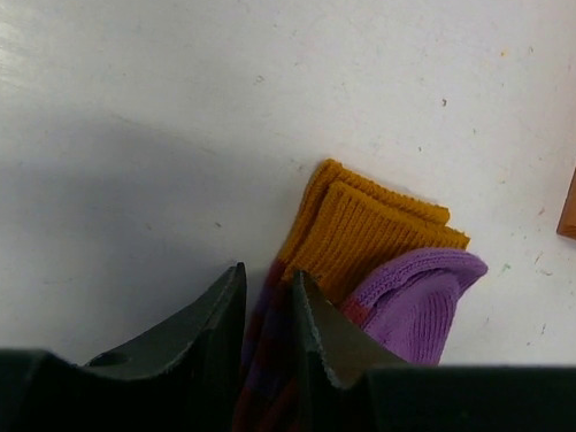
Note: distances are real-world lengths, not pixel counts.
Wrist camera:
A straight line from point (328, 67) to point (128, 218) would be 8.4 centimetres long.
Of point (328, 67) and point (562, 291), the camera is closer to point (328, 67).
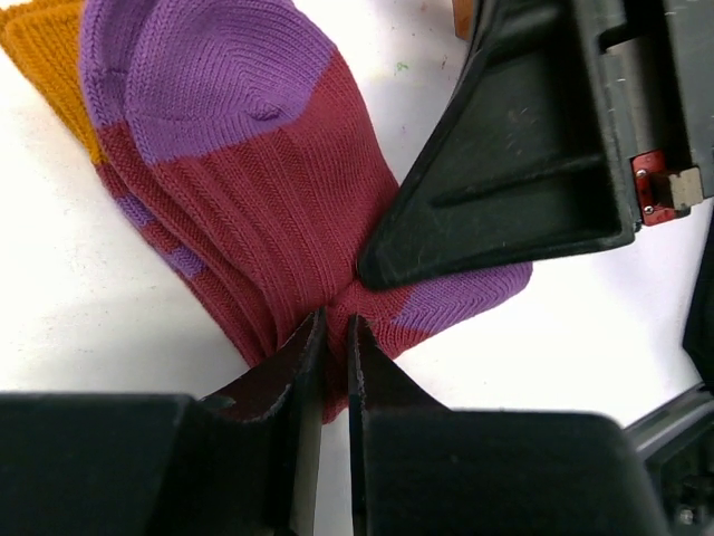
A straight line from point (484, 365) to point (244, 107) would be 16.2 centimetres long.
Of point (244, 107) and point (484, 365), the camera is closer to point (244, 107).
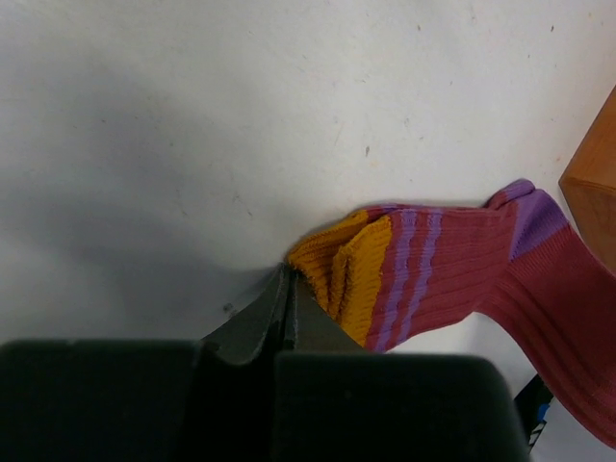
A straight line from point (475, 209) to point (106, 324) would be 18.5 centimetres long.
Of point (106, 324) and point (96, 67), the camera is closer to point (96, 67).
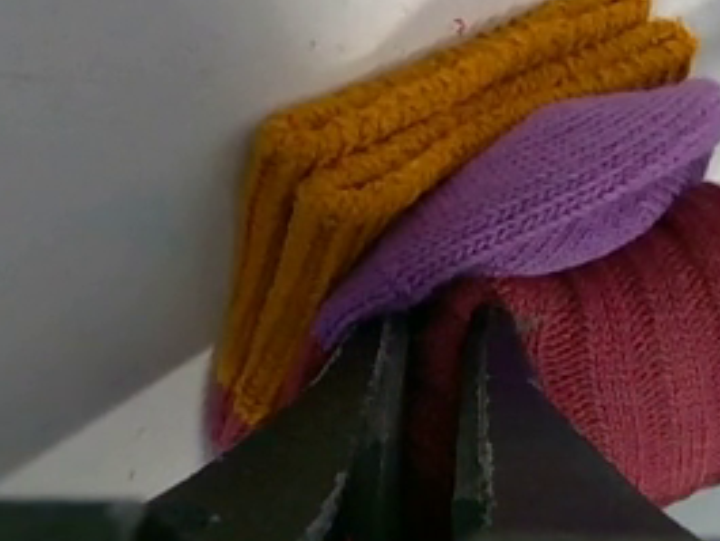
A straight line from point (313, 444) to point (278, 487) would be 1.0 centimetres long.
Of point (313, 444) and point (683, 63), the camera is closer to point (313, 444).
